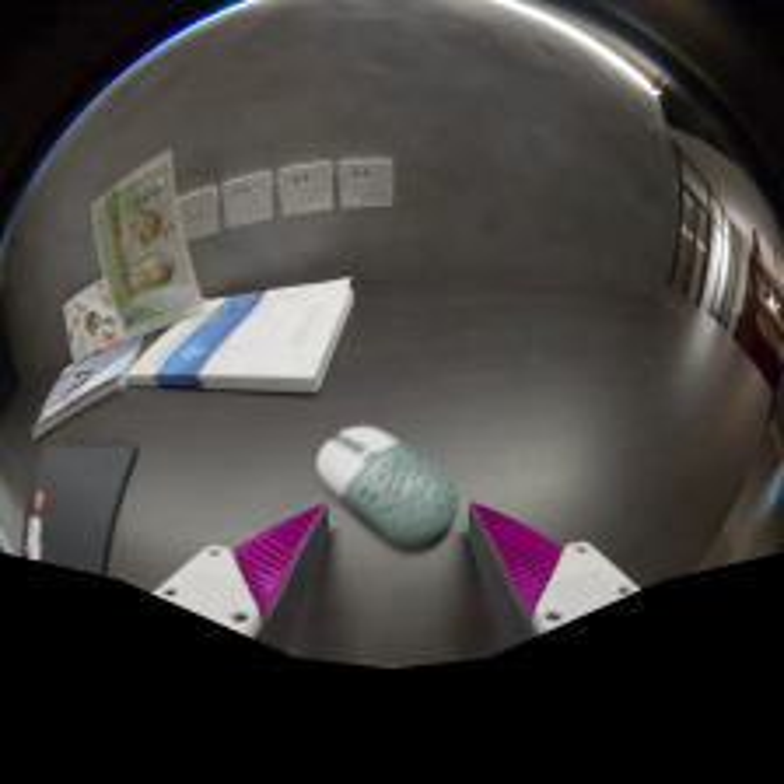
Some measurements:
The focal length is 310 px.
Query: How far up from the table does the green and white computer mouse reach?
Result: 0.027 meters.
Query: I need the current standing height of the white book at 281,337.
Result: 0.035 meters.
